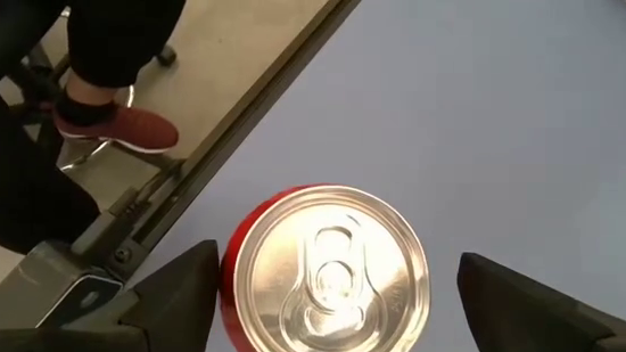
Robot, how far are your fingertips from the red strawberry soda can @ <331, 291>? 1.3 cm in a straight line.
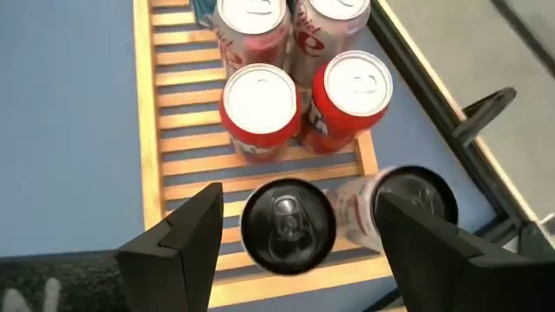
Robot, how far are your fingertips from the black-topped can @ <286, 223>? 5.3 cm in a straight line.
